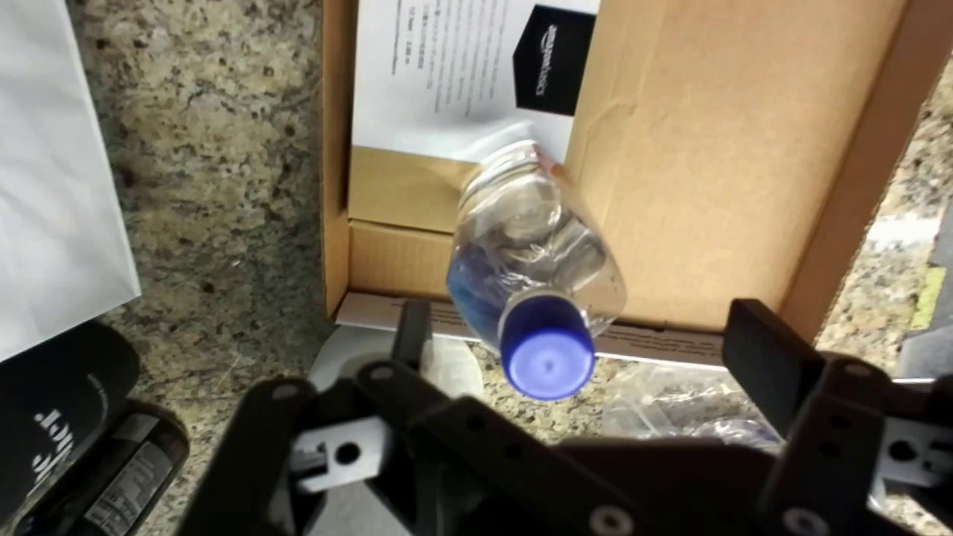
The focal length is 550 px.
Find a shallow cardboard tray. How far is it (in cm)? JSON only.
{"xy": [859, 184], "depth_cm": 33.4}
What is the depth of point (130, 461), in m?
0.395
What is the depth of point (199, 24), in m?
0.324
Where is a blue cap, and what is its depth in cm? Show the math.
Pixel: (548, 365)
Endpoints: (535, 296), (556, 399)
Size in pixels = sqrt((556 - 535)^2 + (399 - 296)^2) = 105 px
Real size ≈ 3.4 cm
Depth = focal length * real size / size in pixels = 550 * 3.4 / 105 = 17.8 cm
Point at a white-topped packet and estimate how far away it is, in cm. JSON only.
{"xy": [453, 81], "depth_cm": 30.8}
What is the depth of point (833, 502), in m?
0.073
